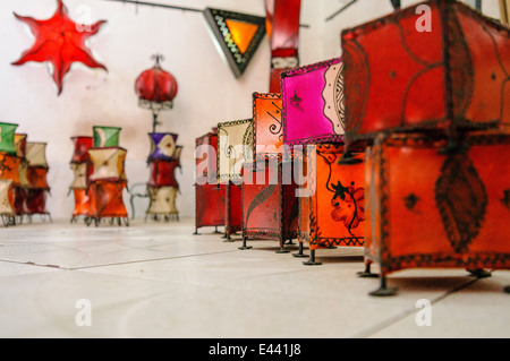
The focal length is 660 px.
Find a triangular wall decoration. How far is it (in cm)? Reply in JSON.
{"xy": [236, 36], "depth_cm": 356.5}
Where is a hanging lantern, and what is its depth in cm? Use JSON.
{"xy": [155, 89], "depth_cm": 313.4}
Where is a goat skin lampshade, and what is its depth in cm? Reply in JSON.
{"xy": [313, 103], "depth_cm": 138.4}
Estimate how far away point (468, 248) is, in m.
1.10
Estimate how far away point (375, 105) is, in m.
1.11
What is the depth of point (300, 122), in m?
1.41
